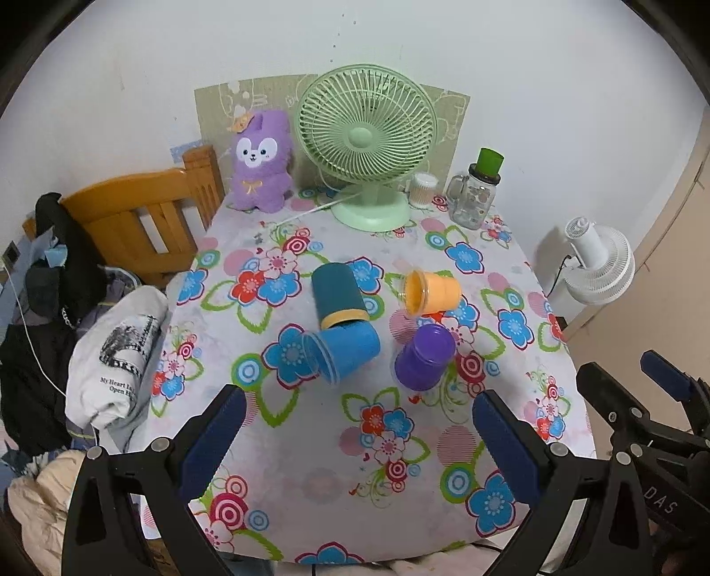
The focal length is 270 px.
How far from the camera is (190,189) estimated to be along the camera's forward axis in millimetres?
518

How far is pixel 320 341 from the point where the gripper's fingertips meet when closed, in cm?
17.7

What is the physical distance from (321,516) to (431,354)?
23.4 centimetres

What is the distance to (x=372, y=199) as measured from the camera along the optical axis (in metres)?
0.54

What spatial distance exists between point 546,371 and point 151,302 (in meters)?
0.87

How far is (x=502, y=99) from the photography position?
418 millimetres

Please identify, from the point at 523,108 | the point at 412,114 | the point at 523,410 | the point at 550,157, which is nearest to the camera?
the point at 412,114

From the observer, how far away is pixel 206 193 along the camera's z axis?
538mm

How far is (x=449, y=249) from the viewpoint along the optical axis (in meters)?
0.52

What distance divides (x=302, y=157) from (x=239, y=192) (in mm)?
167

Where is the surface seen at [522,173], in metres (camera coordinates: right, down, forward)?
(0.453, -0.374, 0.580)

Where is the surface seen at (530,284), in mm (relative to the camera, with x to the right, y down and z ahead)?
(368, -51, 492)

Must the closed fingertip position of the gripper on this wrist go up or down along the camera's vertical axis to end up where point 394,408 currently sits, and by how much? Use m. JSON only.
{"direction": "down", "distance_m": 0.095}

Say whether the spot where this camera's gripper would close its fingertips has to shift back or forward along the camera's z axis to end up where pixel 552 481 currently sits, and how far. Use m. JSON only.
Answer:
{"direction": "back", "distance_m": 0.082}

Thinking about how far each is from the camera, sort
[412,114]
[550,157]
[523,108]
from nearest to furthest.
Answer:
[412,114]
[523,108]
[550,157]

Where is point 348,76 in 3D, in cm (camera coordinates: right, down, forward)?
(-1.2, -31.3, 26.8)

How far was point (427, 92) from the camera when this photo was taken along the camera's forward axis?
428mm

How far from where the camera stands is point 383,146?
1.120 ft

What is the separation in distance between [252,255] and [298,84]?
0.37 m

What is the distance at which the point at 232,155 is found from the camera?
471 millimetres

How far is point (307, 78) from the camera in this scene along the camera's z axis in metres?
0.39

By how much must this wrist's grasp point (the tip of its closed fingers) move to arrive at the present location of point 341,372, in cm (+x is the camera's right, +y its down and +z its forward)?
(-1.8, 3.9, 17.9)

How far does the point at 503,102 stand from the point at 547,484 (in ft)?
2.31

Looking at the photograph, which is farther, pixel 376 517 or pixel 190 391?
pixel 190 391

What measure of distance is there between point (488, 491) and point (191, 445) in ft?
1.19

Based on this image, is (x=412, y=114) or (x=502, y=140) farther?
(x=502, y=140)

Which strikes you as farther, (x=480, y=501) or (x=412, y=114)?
(x=412, y=114)
